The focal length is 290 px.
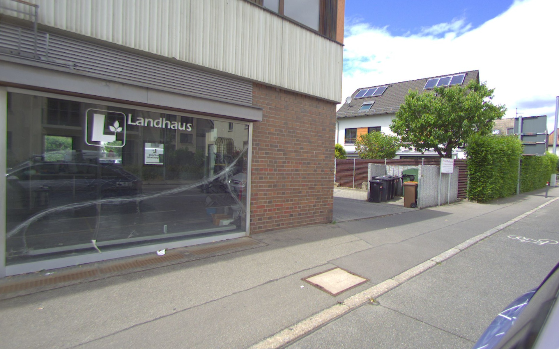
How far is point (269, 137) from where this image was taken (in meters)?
6.10

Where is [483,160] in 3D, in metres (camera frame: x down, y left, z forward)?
(-0.48, -9.21, 12.81)

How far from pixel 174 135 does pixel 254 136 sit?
10998mm

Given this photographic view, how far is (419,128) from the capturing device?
1527 cm

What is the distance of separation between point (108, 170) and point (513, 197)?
803 inches

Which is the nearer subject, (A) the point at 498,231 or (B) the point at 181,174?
(A) the point at 498,231

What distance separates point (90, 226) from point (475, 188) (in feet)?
48.2

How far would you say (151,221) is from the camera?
21.5 feet

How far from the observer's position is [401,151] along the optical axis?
24337 mm

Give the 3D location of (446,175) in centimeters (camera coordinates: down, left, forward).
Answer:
(19, -722, 1225)

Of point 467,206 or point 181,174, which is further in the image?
point 181,174

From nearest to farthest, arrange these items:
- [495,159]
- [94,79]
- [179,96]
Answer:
[94,79]
[179,96]
[495,159]

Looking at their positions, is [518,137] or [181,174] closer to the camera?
[181,174]

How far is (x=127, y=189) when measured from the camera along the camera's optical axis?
45.1 feet

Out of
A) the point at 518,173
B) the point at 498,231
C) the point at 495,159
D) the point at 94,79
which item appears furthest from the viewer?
the point at 518,173

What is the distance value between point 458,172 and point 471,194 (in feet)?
3.81

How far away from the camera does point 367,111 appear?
2924 cm

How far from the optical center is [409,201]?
10974 millimetres

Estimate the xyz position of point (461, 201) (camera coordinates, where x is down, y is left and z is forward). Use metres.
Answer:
(1.28, -8.15, 12.69)

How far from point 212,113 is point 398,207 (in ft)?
26.6

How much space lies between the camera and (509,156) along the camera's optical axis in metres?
13.9

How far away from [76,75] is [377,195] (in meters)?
11.0

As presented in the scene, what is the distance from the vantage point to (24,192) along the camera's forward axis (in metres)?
7.77
